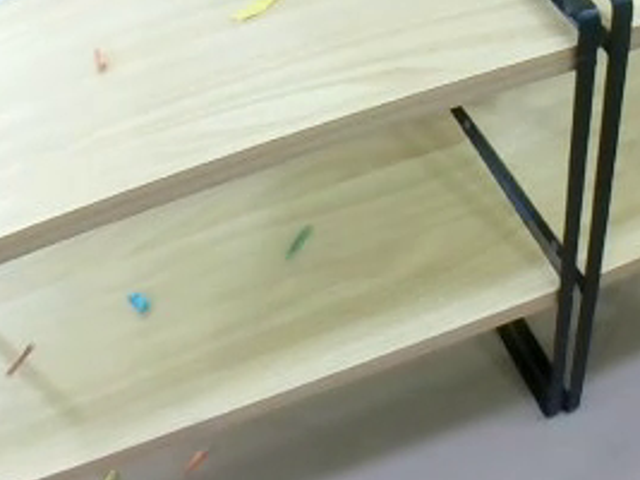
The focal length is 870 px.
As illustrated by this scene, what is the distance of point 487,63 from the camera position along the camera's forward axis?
364 millimetres

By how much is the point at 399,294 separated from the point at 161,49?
206 mm

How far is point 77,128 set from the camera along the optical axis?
38.2 centimetres

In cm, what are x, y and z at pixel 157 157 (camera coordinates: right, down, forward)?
(-6.8, -3.5, 36.0)

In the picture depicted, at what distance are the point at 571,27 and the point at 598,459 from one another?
346 mm

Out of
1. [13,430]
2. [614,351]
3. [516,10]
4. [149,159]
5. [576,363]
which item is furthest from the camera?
[614,351]

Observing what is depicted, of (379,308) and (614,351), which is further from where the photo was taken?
(614,351)

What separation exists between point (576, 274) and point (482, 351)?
0.613 ft

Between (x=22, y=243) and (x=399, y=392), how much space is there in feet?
1.20

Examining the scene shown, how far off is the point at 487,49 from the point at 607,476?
1.155 ft

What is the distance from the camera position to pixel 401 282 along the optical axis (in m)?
0.52

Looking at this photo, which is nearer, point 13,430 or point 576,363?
point 13,430

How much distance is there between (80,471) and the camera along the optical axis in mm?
477

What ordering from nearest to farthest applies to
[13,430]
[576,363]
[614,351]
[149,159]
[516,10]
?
[149,159], [516,10], [13,430], [576,363], [614,351]

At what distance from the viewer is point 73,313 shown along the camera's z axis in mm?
547

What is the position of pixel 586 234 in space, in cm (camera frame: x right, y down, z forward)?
(14.5, -0.4, 46.1)

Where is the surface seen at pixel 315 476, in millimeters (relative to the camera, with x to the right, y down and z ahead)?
(-4, 171, 616)

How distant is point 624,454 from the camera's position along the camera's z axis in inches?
23.12

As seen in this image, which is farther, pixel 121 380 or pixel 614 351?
pixel 614 351

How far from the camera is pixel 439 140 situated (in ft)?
1.96

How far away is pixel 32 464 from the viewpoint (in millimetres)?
479

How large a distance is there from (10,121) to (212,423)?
0.20 meters

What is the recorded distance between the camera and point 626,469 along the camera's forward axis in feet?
1.90
